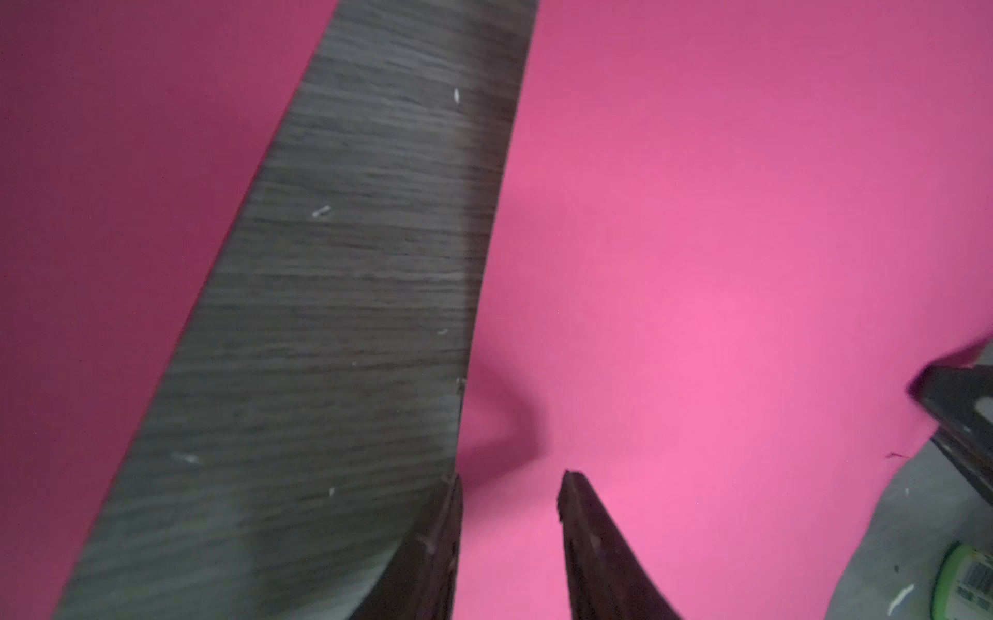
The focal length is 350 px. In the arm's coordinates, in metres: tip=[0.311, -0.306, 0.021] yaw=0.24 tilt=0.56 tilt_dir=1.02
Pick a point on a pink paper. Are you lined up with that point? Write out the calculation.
Pink paper: at (739, 263)
Where the gripper would land: (499, 485)
Offset right in the image ≈ 0.068 m
Offset up in the image ≈ 0.059 m
Image right, in the arm's axes = (cos(yaw), sin(yaw)) = (cos(0.24), sin(0.24)) = (0.971, 0.238)
Image up, in the arm's axes = (-sin(yaw), cos(yaw)) = (-0.238, 0.971)
Move = offset right × image right + offset up × image up = 0.068 × (0.971, 0.238) + 0.059 × (-0.238, 0.971) = (0.052, 0.073) m
Target = tip + move = (0.311, -0.306) + (0.052, 0.073) = (0.363, -0.233) m
Length of the move = √(0.052² + 0.073²) = 0.090 m
Lined up (within 0.02 m)? 0.090 ≥ 0.02, so no
